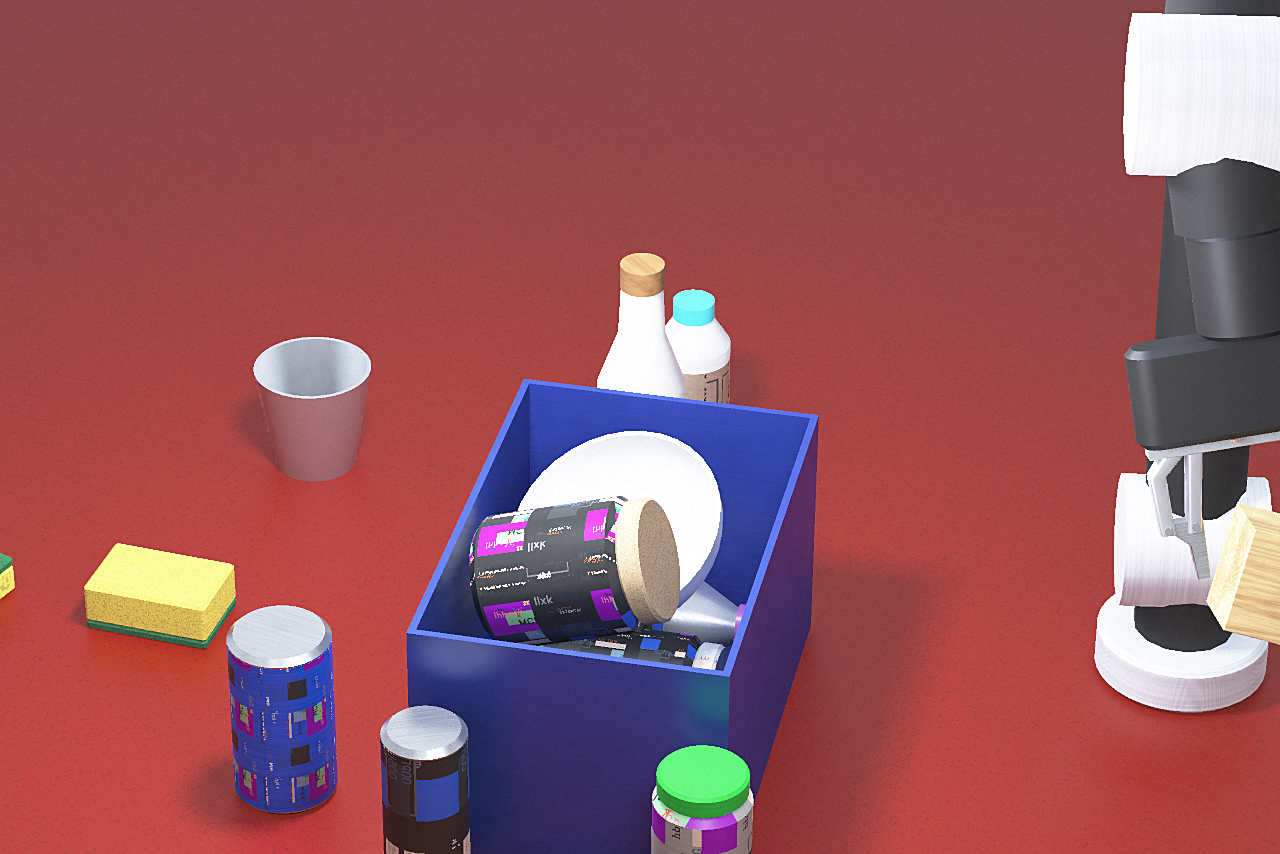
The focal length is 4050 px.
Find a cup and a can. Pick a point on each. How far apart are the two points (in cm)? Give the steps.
Cup: pixel (313, 404), depth ≈ 285.4 cm
Can: pixel (282, 709), depth ≈ 252.7 cm
Gap in the image plane ≈ 19.2 cm
Depth gap = 285.4 − 252.7 = 32.7 cm
Straight-line distance = √(gap in the image plane² + depth gap²) = √(19.2² + 32.7²) = 37.9 cm
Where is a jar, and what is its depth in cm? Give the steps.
Pixel: (575, 571)
Opposite edges: (471, 587), (678, 556)
Apparent size = √((678 − 471)² + (587 − 556)²) = 209 px
Real size ≈ 13.2 cm
Depth = focal length × real size ÷ apparent size = 4050 × 13.2 ÷ 209 = 255.8 cm
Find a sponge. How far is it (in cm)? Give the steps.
Pixel: (160, 596)
Opposite edges: (87, 582), (232, 609)
Apparent size = √((232 − 87)² + (609 − 582)²) = 147 px
Real size ≈ 10.0 cm
Depth = focal length × real size ÷ apparent size = 4050 × 10.0 ÷ 147 = 275.5 cm
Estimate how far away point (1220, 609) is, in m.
2.211
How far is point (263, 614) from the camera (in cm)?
255.2
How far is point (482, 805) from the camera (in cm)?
251.2
